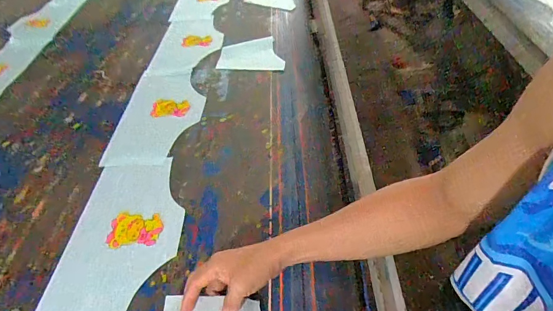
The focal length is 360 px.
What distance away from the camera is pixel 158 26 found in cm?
106.2

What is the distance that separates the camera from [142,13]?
101.6cm

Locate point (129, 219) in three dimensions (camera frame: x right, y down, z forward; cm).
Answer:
(-25.0, 11.0, 60.7)

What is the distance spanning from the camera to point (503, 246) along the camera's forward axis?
11.17 inches

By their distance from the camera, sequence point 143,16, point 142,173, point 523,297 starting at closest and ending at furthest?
point 523,297 < point 142,173 < point 143,16

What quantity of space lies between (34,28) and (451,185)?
115.2 cm

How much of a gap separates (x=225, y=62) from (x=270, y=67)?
0.114m

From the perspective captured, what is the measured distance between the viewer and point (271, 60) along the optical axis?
93.3cm

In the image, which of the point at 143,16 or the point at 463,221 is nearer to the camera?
the point at 463,221

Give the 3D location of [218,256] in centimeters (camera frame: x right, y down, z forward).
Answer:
(-8.0, 13.8, 48.7)

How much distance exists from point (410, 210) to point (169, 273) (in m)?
0.361

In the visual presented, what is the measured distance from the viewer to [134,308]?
19.78 inches

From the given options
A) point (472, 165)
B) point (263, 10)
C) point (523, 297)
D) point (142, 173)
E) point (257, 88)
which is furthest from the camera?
point (263, 10)

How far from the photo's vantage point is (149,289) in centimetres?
51.9

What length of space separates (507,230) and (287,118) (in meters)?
0.558

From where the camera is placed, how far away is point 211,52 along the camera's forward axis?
3.238 feet

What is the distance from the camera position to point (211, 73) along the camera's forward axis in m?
0.899

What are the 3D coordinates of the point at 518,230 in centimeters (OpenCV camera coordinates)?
(18.7, 5.9, 27.2)

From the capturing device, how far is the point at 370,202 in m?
0.475

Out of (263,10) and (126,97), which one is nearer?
(126,97)

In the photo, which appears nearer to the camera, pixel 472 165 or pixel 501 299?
pixel 501 299

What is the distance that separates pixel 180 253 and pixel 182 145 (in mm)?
248

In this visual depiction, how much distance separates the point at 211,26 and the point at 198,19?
0.041 m
